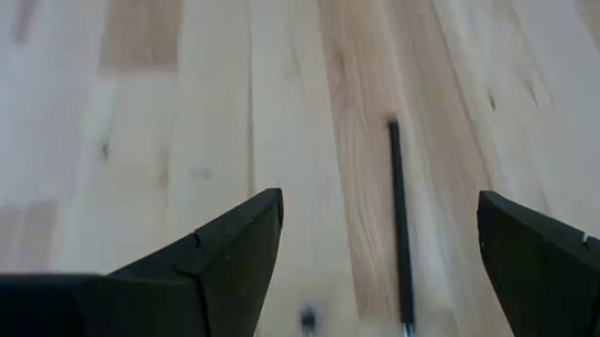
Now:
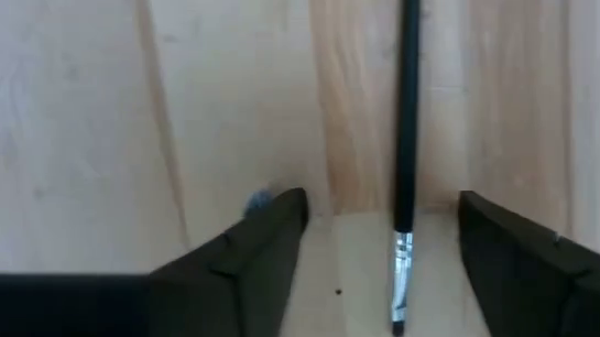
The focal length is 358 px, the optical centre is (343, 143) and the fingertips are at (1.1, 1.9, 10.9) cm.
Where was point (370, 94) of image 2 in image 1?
[378, 233]
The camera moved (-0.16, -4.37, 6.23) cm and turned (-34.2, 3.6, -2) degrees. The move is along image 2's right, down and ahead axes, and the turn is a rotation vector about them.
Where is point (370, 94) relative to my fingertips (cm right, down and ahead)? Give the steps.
Match in image 1: (378, 233)
Lens distortion: small
Without the rotation = (378, 233) rotated by (34.2, -3.6, 2) degrees = (356, 13)
Disparity in y = 13 - 94 = -81 px
Pixels from centre = 13 - 143 = -130 px
Depth = (focal length × move down - pixels from centre × move ahead) / disparity = (358 × (-4.37) - (-130) × 6.23) / (-81) = (-1564.46 - (-809.9)) / (-81) = -754.56 / (-81) = 9.3 cm
Right of the camera = (x - centre x) × depth / focal length = (370 - 343) × 9.3 / 358 = 0.7 cm
Down from the camera = (y - centre y) × depth / focal length = (94 - 143) × 9.3 / 358 = -1.3 cm
From the fingertips = (right, down, depth) - fingertips = (0.7, -1.3, 9.3) - (1.1, 1.9, 10.9) = (-0.4, -3.2, -1.6) cm
Between the fingers? no
